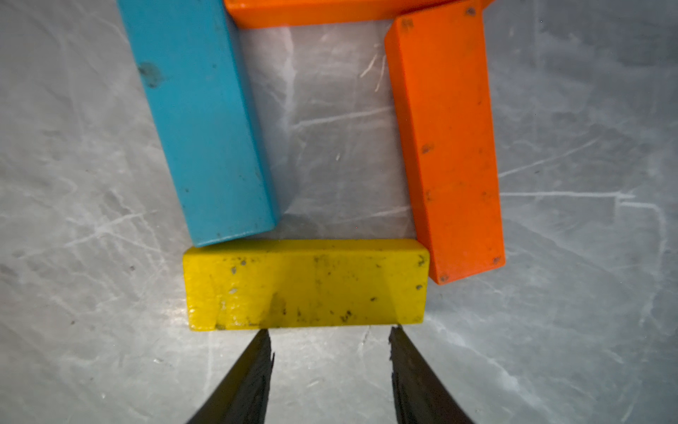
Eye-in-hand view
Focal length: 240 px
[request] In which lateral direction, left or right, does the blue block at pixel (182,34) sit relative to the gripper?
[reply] Left.
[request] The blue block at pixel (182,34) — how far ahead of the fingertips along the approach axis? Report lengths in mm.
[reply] 22 mm.
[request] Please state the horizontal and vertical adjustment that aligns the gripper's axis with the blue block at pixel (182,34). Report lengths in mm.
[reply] Left by 46 mm, up by 99 mm.
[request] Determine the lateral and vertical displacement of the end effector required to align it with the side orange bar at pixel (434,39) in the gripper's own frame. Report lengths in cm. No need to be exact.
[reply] Right by 3 cm, up by 10 cm.
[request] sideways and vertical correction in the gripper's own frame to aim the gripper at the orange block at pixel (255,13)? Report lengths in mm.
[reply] Left by 25 mm, up by 105 mm.
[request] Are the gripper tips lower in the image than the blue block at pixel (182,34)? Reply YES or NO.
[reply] YES.
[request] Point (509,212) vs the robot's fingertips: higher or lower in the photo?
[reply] Higher.
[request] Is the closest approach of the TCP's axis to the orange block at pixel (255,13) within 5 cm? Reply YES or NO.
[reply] NO.
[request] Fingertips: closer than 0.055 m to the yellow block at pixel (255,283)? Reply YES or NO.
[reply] YES.
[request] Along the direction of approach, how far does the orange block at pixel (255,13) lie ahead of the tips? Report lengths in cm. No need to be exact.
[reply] 3 cm.
